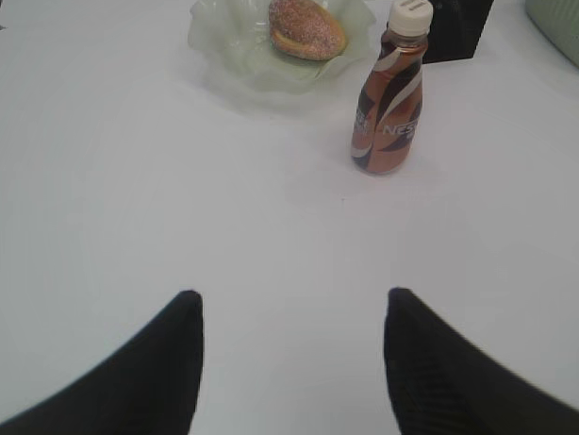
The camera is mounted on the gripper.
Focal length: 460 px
Compare the depth of the surface at (541,214) and the surface at (480,67). Which is farther?
The surface at (480,67).
Work out how far the surface at (493,321) is from the camera's viewpoint. No need to be exact.
About 372 mm.
Depth-wise, the surface at (214,247) or the surface at (50,130): which comes first?
The surface at (214,247).
How far does the surface at (366,228) lie from the point of view of this shot? No need to be exact.
About 420 mm.
Please give distance of the surface at (214,247) from the surface at (200,79). No need to be exact.
About 242 mm.
Compute the depth of the surface at (200,79) in camera coordinates. No need to be exact.
About 549 mm.
